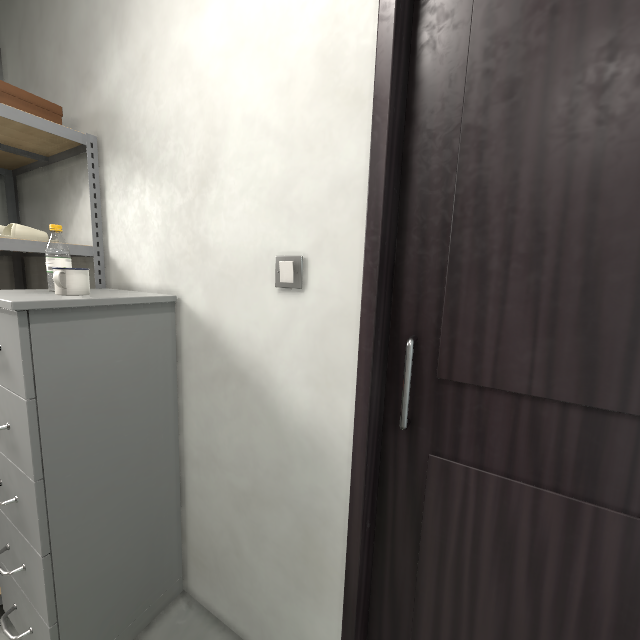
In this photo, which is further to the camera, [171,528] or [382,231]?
[171,528]

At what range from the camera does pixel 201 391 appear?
104.7 centimetres

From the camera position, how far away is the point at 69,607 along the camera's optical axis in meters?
0.873

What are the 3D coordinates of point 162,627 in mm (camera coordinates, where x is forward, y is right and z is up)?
(1098, -573, -1118)

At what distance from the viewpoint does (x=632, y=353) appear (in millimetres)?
558

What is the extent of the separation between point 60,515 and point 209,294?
729 millimetres

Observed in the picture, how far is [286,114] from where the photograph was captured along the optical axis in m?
0.768

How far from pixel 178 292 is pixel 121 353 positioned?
0.263 metres

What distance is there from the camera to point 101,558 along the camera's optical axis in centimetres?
93.6

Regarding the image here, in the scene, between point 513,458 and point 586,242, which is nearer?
point 586,242

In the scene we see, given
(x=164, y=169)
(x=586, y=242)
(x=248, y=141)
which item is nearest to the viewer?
(x=586, y=242)

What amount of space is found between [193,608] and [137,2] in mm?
2177

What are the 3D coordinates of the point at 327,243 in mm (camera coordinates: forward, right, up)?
(748, 19, 189)

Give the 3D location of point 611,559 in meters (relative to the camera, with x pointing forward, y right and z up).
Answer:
(0.604, 0.583, -0.479)

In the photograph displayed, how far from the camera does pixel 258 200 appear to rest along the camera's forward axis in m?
0.840

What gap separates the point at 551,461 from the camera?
643 mm

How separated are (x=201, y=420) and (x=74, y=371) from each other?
0.408m

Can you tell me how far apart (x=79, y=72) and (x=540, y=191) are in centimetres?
171.3

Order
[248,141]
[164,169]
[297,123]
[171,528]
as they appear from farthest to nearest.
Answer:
1. [171,528]
2. [164,169]
3. [248,141]
4. [297,123]

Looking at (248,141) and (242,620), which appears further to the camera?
(242,620)

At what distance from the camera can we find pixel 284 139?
778mm

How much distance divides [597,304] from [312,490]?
2.618ft

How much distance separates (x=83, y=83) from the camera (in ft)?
3.989
